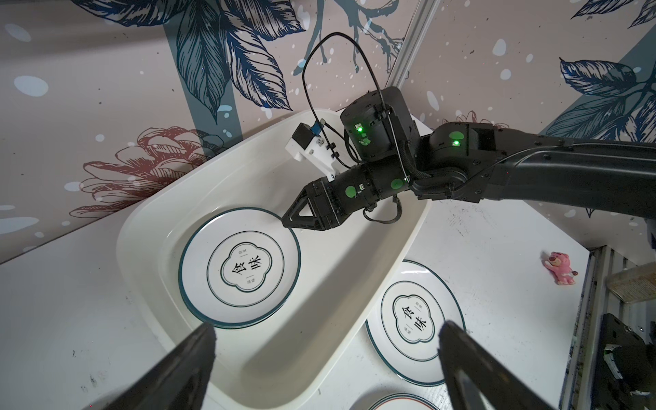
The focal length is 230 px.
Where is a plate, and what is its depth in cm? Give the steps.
Location: (240, 261)
Edges: (200, 227), (277, 309)
Size in the image = √((277 - 200)² + (309 - 227)²) = 112 px
Actual size ≈ 17.7 cm
Distance = focal length × actual size / size in the image = 230 × 17.7 / 112 = 36.3 cm
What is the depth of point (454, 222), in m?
0.538
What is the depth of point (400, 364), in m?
0.356
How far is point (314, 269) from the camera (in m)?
0.411
